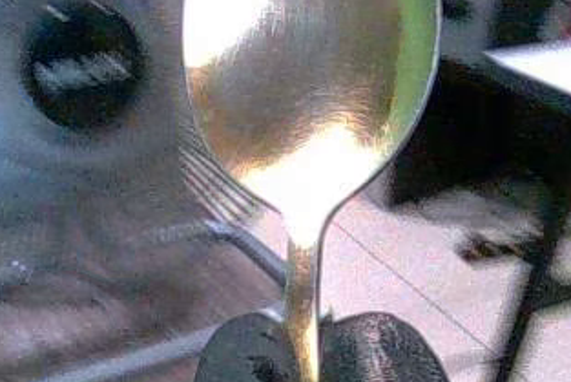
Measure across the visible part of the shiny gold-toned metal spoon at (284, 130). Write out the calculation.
Physical size ~ 3.3 cm
Endpoints: (201, 130), (411, 130)
Apparent size = 411 - 201 = 210 px
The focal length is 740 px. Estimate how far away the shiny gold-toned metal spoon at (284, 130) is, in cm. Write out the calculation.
Distance = focal length * physical size / apparent size = 740 * 3.3 / 210 = 11.6 cm
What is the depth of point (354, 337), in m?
0.09
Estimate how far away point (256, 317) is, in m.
0.09
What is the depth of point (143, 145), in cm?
59.6
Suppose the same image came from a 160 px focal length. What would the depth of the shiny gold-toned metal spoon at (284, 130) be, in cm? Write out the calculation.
Distance = focal length * physical size / apparent size = 160 * 3.3 / 210 = 2.5 cm
